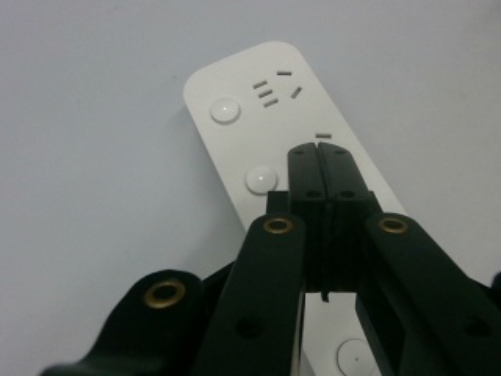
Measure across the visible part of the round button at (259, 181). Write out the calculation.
Real size ≈ 1.4 cm
Endpoints: (250, 191), (271, 170)
Size in the image = √((271 - 250)² + (191 - 170)²) = 30 px
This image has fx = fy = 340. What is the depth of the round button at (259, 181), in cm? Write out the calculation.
Depth = focal length · real size / size in the image = 340 · 1.4 / 30 = 15.9 cm
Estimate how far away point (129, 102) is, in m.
0.210
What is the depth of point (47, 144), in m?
0.200
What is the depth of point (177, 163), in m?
0.194
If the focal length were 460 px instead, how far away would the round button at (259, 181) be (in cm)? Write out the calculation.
Depth = focal length · real size / size in the image = 460 · 1.4 / 30 = 21.5 cm
